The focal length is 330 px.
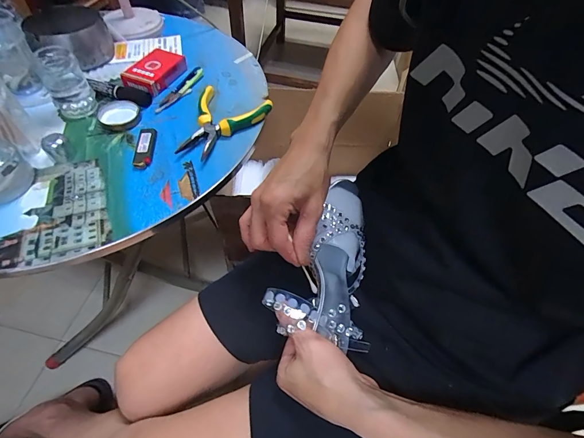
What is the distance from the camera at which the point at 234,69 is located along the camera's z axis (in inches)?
22.12

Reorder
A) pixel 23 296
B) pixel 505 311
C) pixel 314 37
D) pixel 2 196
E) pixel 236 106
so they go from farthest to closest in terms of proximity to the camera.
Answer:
pixel 314 37 → pixel 23 296 → pixel 236 106 → pixel 2 196 → pixel 505 311

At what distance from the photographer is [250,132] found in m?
0.457

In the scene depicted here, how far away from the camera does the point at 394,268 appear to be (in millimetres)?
351

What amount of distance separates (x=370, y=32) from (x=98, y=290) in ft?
2.676

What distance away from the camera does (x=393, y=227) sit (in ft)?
1.125

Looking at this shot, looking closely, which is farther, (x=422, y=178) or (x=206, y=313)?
(x=206, y=313)

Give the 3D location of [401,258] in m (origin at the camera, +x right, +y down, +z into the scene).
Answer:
(0.112, 0.040, 0.341)

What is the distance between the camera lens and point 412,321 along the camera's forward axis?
35.1 centimetres

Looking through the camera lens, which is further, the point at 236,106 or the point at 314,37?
the point at 314,37

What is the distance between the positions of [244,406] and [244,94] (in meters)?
0.423

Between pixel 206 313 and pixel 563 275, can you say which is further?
pixel 206 313

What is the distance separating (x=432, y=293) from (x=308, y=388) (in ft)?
0.489

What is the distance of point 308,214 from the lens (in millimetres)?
352

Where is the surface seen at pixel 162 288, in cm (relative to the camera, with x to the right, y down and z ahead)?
(-31.6, 16.8, 81.2)

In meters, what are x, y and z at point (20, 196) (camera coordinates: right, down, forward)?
(-0.309, -0.026, 0.381)

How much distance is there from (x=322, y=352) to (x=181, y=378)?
195 mm

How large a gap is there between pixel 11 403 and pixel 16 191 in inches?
25.17

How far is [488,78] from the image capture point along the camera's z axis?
0.729ft

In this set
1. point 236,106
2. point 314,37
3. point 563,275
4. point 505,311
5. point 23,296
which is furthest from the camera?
point 314,37

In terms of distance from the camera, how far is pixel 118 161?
0.424 m

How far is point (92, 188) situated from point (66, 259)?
0.094 metres

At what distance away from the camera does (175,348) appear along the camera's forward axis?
0.400 m
